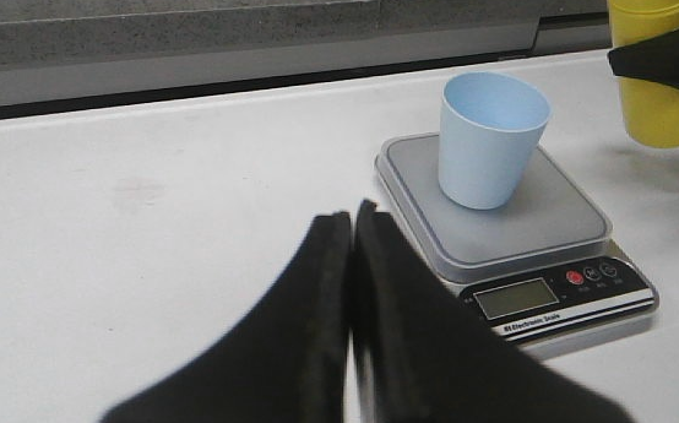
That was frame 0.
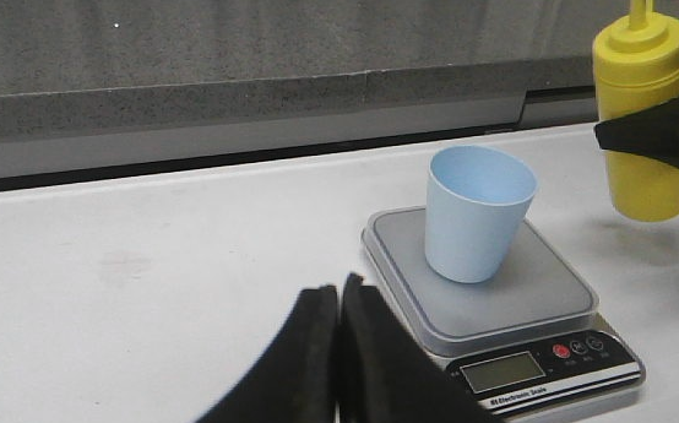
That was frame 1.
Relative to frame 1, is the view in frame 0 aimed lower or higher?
Lower
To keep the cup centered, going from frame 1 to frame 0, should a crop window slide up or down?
Up
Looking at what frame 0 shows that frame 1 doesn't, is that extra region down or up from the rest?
Down
